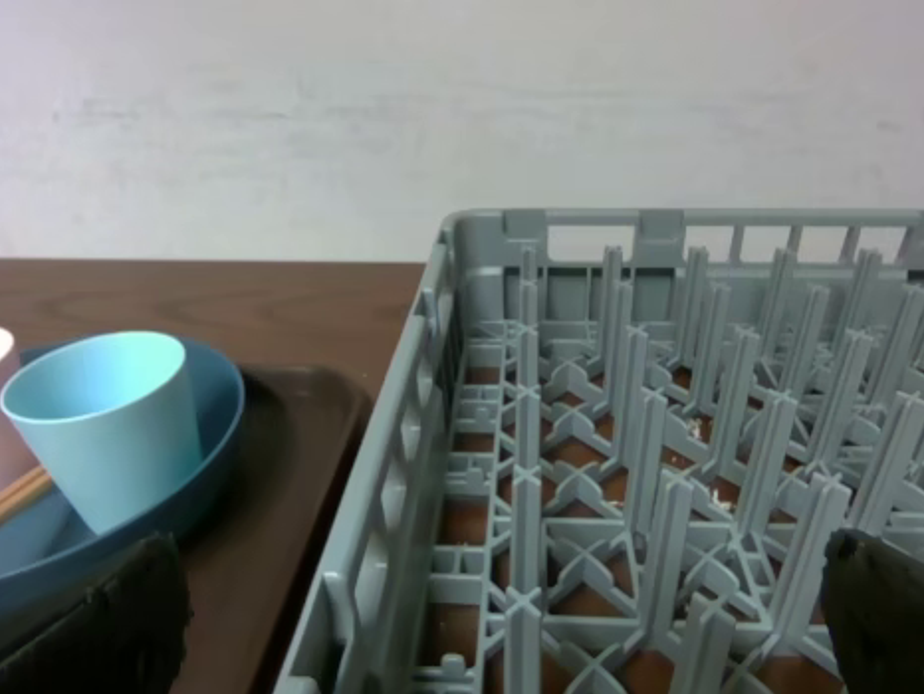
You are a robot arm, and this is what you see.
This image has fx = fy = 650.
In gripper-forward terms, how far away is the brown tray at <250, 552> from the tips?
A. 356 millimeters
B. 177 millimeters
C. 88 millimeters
B.
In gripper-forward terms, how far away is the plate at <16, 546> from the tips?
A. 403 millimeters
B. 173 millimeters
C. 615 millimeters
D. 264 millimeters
B.
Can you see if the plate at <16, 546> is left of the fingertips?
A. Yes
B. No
A.
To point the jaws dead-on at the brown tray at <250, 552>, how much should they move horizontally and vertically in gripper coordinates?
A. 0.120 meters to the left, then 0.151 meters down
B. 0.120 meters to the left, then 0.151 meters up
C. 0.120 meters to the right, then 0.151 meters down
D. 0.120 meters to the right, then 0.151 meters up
A.
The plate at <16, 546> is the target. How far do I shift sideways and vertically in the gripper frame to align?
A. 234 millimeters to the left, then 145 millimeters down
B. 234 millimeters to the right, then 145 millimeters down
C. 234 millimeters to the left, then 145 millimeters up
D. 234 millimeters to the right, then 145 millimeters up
A.
